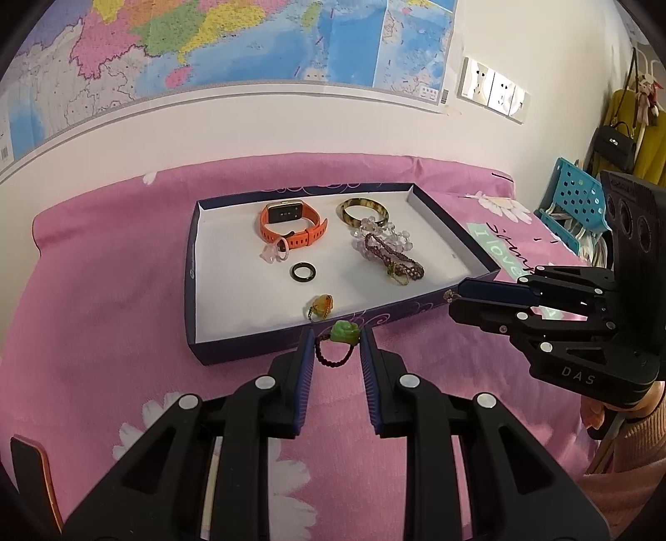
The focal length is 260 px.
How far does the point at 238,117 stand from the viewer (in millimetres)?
287

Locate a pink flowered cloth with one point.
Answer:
(104,291)

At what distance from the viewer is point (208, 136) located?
0.288 meters

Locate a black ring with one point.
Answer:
(303, 273)

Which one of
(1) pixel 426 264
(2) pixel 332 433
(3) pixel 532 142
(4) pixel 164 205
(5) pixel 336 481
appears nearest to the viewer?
(5) pixel 336 481

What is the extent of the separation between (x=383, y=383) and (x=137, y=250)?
0.966 feet

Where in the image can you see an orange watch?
[291, 227]

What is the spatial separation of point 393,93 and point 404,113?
4.3 cm

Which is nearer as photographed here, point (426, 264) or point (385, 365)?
point (385, 365)

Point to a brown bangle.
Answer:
(363, 211)

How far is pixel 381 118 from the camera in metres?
0.357

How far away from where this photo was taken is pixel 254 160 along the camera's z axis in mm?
327

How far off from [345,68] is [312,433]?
41.5 cm

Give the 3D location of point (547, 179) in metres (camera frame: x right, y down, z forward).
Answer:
(0.747, -0.311, 0.628)

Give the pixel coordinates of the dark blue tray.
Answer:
(291, 343)

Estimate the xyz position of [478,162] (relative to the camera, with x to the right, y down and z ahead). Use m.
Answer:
(0.326, -0.241, 0.483)

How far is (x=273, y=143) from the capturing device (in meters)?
0.332

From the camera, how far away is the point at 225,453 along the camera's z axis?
4.8 cm

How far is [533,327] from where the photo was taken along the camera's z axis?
0.102m

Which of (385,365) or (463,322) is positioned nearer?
(385,365)

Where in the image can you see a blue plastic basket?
(575, 204)

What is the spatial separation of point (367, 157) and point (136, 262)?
0.361 m

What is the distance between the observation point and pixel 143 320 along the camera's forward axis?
0.568ft
